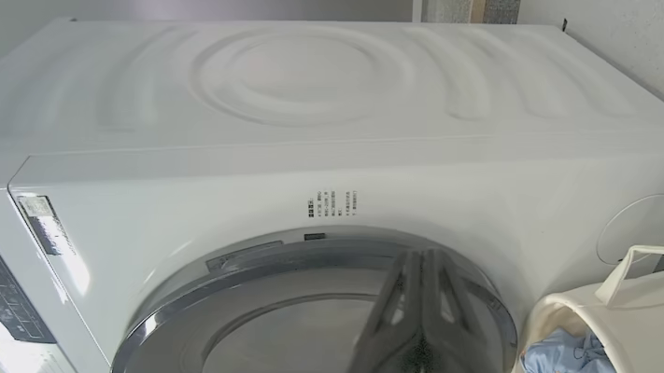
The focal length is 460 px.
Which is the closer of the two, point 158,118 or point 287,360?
point 158,118

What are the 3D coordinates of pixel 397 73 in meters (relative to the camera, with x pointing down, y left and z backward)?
(-0.144, -0.082, -0.579)

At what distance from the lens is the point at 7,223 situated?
448mm

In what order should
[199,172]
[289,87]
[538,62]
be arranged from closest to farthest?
[199,172], [289,87], [538,62]

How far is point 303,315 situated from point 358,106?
0.844 ft

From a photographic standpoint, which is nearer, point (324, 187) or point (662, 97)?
point (324, 187)

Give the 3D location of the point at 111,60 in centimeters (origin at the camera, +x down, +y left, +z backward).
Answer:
(-15.1, 25.9, -60.5)

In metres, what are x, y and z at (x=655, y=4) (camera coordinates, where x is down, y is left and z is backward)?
(-0.254, -0.438, -0.558)

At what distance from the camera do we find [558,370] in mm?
469

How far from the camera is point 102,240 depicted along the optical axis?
463 mm

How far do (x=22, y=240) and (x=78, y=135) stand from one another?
0.343ft

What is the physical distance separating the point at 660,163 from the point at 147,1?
1176 millimetres

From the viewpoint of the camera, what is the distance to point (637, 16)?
596 mm

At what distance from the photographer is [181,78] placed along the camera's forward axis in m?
0.554

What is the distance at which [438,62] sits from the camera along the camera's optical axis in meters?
0.616

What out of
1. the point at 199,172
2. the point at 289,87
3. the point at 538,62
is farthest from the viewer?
the point at 538,62

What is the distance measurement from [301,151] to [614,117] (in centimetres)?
36.6

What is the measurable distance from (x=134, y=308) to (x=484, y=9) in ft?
2.788

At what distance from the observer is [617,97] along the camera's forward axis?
535 mm

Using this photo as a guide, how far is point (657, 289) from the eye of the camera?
0.435 m

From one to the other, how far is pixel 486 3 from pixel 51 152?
32.87 inches

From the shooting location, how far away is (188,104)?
50.1 centimetres

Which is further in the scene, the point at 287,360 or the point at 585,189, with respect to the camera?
the point at 287,360
